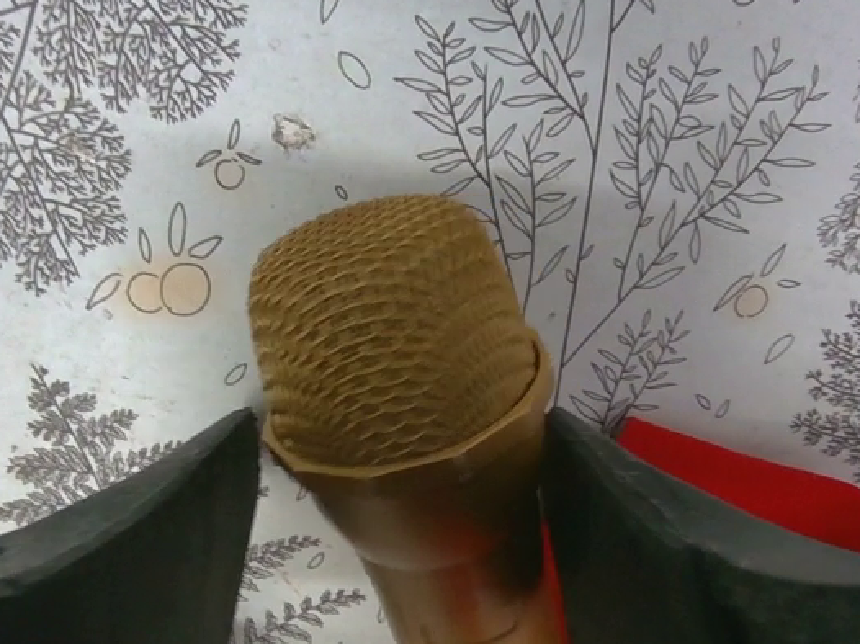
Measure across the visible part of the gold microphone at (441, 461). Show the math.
Physical size ≈ 4.0 cm
Endpoints: (296, 479), (542, 450)
Size in pixels = √((542 - 296)² + (479 - 450)²) = 248 px
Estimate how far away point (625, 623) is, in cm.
9.1
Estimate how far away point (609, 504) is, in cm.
9.8
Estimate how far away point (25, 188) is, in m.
0.128
